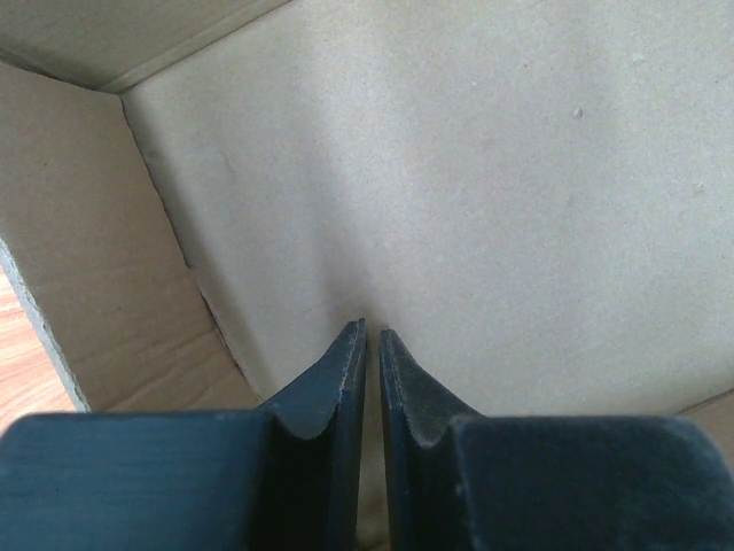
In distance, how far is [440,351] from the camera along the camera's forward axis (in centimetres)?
15.0

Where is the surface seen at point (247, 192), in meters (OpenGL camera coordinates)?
(-0.041, 0.028, -0.144)

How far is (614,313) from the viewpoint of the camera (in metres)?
0.149

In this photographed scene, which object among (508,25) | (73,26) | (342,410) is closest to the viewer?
(342,410)

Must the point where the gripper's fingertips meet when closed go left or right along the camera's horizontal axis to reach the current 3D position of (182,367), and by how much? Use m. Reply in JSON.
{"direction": "left", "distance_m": 0.052}

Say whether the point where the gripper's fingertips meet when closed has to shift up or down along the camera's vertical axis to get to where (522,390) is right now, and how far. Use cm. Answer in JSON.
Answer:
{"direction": "down", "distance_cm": 1.9}

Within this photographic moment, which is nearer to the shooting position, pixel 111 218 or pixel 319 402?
pixel 319 402

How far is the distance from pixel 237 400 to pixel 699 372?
0.155 metres

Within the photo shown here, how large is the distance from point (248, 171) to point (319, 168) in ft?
0.075

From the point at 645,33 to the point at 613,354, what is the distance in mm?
103

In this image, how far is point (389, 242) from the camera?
145 millimetres

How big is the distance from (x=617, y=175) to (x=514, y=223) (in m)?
0.037

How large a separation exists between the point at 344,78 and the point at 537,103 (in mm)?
62

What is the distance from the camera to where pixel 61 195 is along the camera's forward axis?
10.3cm

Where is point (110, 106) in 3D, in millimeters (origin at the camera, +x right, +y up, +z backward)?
(-80, 52, -134)

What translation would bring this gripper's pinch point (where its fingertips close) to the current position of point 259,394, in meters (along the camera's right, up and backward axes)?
(-0.038, -0.021, -0.004)

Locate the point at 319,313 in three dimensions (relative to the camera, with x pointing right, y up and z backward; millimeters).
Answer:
(-18, -11, -149)

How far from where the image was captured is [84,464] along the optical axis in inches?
1.25

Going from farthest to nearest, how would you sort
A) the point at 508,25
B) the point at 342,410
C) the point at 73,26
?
the point at 508,25
the point at 73,26
the point at 342,410

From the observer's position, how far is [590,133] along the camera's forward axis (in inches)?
5.62

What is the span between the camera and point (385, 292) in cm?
14.7

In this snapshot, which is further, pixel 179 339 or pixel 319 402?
pixel 179 339

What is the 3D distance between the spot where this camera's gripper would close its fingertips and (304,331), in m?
0.023

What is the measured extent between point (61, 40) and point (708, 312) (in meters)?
0.207

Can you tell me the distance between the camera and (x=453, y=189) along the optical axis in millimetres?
143

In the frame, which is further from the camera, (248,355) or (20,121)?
(248,355)

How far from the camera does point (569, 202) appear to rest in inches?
5.71
